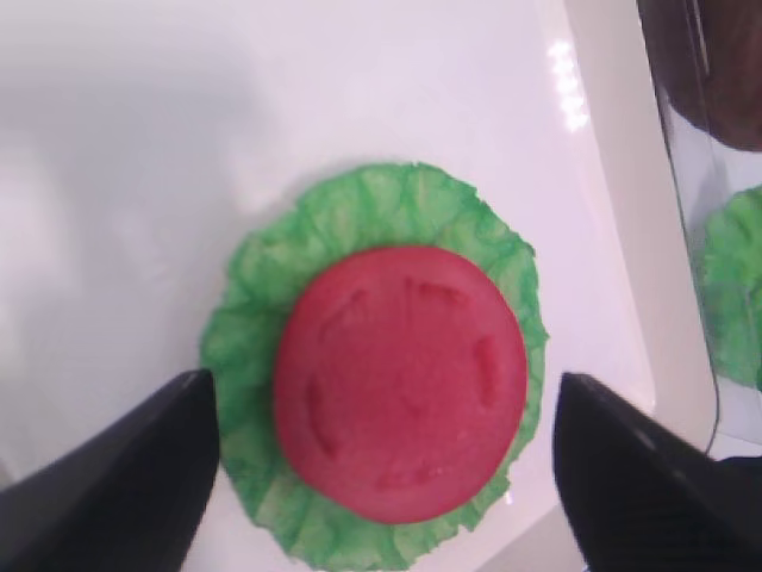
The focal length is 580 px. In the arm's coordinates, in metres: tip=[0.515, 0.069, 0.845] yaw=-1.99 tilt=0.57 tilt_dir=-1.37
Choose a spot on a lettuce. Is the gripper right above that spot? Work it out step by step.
Lettuce: at (256, 359)
Going straight down, the gripper lands at: (326, 362)
Gap right in the image ≈ -0.014 m
Gap up in the image ≈ -0.002 m
Image right, in the arm's axes = (cos(yaw), sin(yaw)) = (cos(-1.99), sin(-1.99)) = (-0.407, -0.913)
Image up, in the arm's axes = (-sin(yaw), cos(yaw)) = (0.913, -0.407)
Move = gap right × image right + gap up × image up = -0.014 × (-0.407, -0.913) + (-0.002) × (0.913, -0.407) = (0.004, 0.014) m
New position = tip + move = (0.515, 0.069) + (0.004, 0.014) = (0.519, 0.083) m
Distance to move = √(0.004² + 0.014²) = 0.015 m
Lined up (within 0.02 m)? 0.015 < 0.02, so yes
